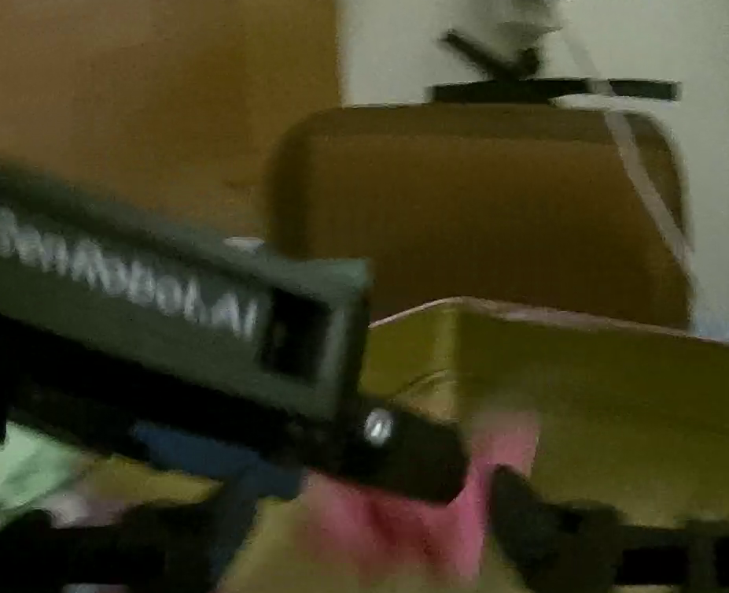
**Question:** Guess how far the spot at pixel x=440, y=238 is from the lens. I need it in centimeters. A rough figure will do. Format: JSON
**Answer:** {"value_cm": 46}

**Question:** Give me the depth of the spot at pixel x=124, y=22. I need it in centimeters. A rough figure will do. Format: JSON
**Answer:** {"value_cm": 45}

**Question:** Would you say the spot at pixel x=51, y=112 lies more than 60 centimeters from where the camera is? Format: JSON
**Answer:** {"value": false}

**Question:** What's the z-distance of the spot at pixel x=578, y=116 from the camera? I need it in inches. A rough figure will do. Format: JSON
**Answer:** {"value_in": 17}

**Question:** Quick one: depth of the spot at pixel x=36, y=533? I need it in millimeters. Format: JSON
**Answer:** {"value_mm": 75}

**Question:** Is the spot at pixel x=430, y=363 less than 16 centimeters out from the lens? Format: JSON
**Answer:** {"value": false}

